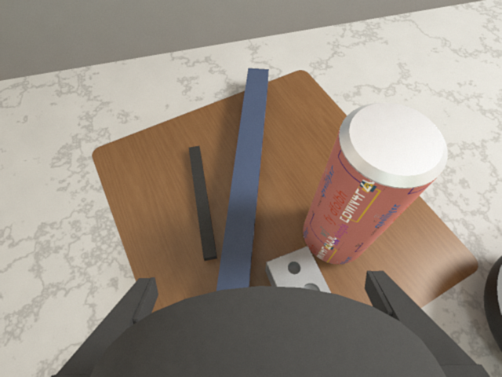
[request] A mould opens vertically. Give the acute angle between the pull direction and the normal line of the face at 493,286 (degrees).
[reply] 89
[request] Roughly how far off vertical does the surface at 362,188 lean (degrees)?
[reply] 0
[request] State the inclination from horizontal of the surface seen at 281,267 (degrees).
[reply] 0
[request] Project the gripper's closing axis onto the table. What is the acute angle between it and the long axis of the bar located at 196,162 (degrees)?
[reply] 80
